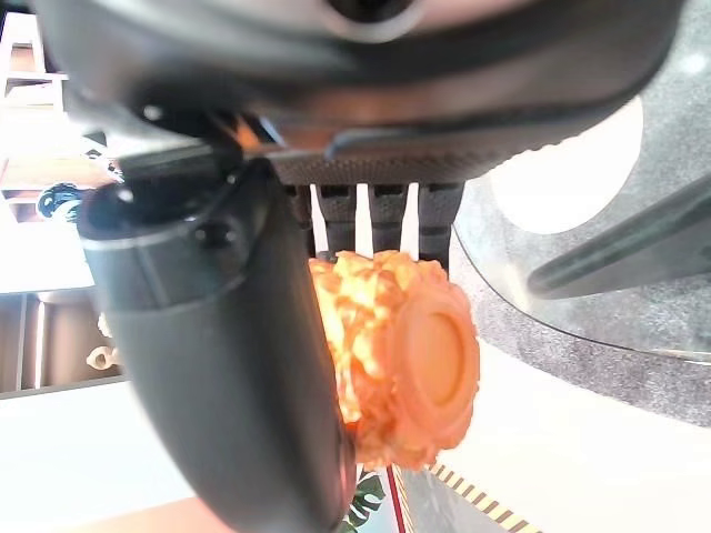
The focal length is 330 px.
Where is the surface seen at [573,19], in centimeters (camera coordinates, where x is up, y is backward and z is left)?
(3.5, -4.4, -3.0)

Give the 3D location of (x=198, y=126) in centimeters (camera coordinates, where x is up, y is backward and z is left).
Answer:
(2.4, -5.3, 2.4)

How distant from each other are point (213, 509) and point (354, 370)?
44 mm

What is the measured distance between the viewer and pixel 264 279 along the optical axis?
0.198 ft

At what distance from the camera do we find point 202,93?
50mm

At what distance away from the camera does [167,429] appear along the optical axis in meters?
0.06

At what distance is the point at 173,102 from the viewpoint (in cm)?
5.1

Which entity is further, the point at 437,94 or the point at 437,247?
the point at 437,247

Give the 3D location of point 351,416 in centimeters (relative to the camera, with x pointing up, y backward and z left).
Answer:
(-3.9, -9.2, 0.0)

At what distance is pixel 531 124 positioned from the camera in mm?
60

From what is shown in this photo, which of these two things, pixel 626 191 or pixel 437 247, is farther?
pixel 626 191

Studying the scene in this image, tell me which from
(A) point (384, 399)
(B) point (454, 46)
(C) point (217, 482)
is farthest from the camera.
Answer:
(A) point (384, 399)

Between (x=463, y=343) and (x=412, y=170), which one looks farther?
(x=463, y=343)

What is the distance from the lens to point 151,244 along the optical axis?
4.8cm

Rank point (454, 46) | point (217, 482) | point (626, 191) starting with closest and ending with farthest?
point (454, 46), point (217, 482), point (626, 191)

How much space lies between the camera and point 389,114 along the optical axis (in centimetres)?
5.5

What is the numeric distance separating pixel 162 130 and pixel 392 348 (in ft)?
0.24

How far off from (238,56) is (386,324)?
0.07 m

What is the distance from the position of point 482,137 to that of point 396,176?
0.91 inches

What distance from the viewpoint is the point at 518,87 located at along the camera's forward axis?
53 mm

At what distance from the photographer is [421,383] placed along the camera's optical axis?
0.10 meters

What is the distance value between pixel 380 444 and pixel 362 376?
1.8cm
